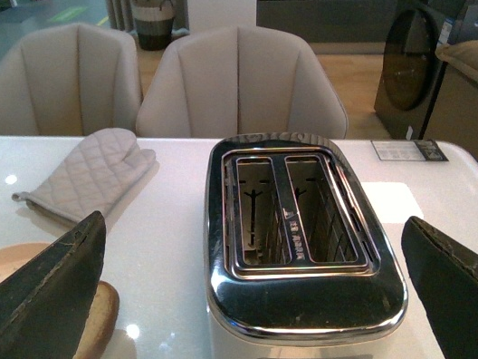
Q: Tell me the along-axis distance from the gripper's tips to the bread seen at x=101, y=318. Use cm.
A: approximately 15.7 cm
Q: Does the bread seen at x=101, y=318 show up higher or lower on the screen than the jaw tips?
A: lower
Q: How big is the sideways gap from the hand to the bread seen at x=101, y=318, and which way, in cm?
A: 13.6 cm to the left
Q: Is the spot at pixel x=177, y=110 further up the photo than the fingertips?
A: yes
